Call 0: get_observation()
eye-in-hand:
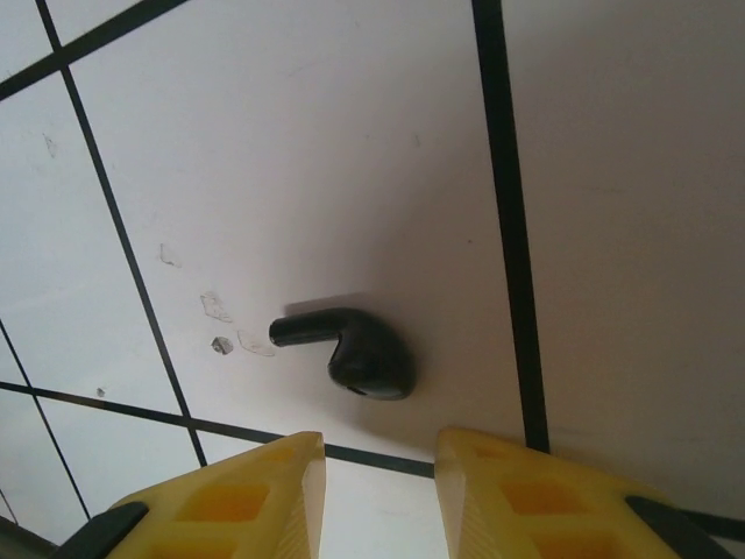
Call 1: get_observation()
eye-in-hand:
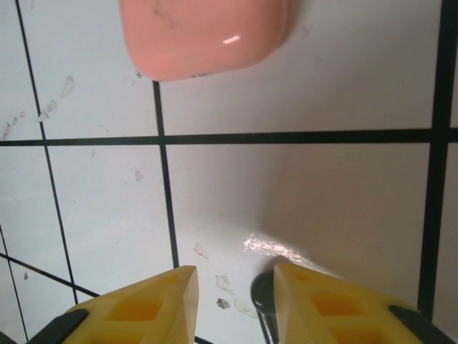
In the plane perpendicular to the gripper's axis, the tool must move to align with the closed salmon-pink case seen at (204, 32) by 0.9 cm left and 7.3 cm up.
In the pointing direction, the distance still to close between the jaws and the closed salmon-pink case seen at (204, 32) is 2.5 cm.
